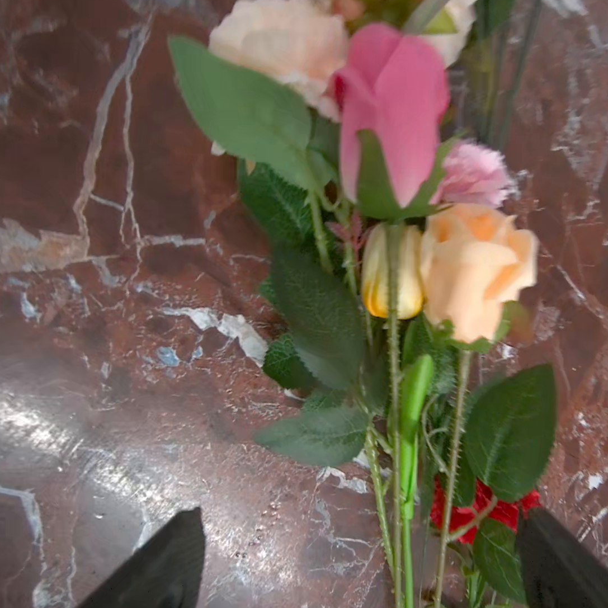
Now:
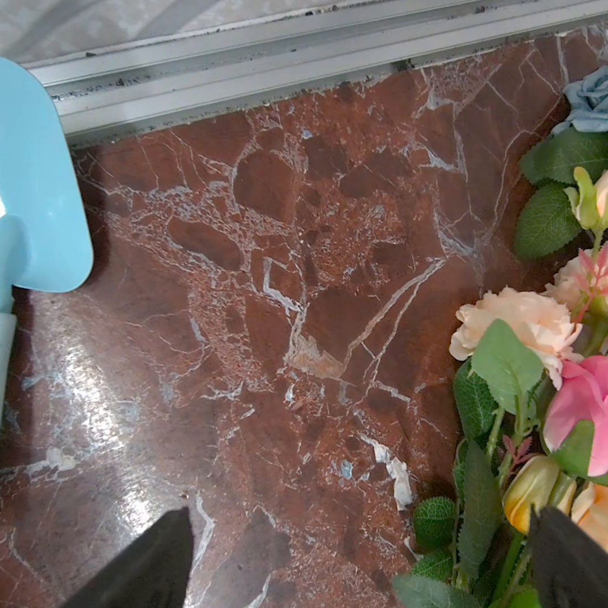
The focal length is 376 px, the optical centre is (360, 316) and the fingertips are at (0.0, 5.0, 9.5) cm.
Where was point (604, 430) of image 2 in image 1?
[393, 135]
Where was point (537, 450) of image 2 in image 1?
[368, 220]
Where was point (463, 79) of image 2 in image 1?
out of view
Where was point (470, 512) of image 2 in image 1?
[303, 325]
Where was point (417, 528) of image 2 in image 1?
[281, 373]
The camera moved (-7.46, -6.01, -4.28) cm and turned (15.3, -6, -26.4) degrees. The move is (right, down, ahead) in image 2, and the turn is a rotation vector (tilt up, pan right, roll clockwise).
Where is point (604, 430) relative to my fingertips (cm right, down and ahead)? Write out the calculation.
Match in image 1: (393, 135)
Lens distortion: small, but non-square pixels can throw off triangulation
Depth by eye ≈ 17.9 cm
Right of the camera ≈ 11.6 cm
Down from the camera ≈ 5.1 cm
Offset = (right, down, depth) − fingertips = (11.6, 5.1, 17.9) − (0.0, 5.0, 9.5) = (11.6, 0.1, 8.4) cm
Would the fingertips close on that exact spot? no
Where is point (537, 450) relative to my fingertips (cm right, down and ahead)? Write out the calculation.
Match in image 1: (368, 220)
Lens distortion: small
With the camera's turn undone = (368, 220) rotated by (-15.3, 6, 26.4) degrees = (424, 341)
Disparity in x = 424 − 537 = -113 px
Pixels from centre = 424 − 360 = 64 px
Depth = (focal length × move right − pixels from centre × move ahead) ÷ disparity = (376 × (-7.46) − 64 × (-4.28)) ÷ (-113) = (-2804.96 − (-273.92)) ÷ (-113) = -2531.04 ÷ (-113) = 22.4 cm
Right of the camera ≈ 10.6 cm
Down from the camera ≈ 7.5 cm
Offset = (right, down, depth) − fingertips = (10.6, 7.5, 22.4) − (0.0, 5.0, 9.5) = (10.6, 2.5, 12.9) cm
Would the fingertips close on that exact spot? no
